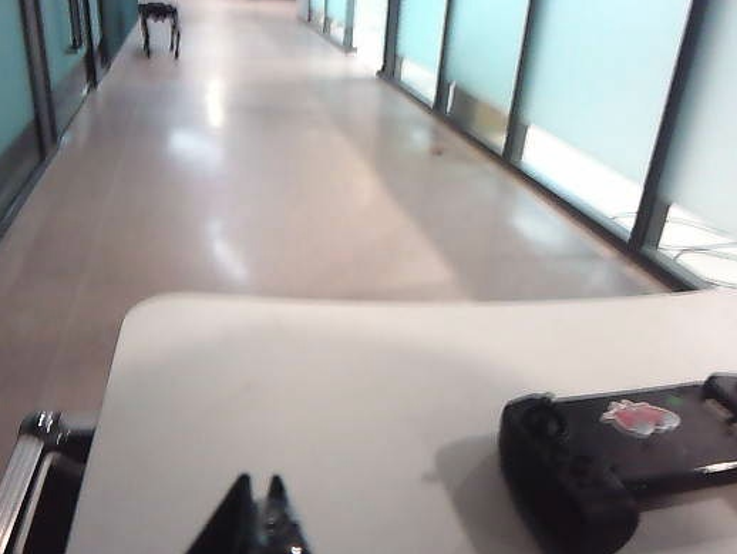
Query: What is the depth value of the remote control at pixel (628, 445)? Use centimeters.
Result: 41.6
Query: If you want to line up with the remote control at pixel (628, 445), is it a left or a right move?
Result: right
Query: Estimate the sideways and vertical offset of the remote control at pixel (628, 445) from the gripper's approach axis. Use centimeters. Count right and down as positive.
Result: 20.5, 23.7
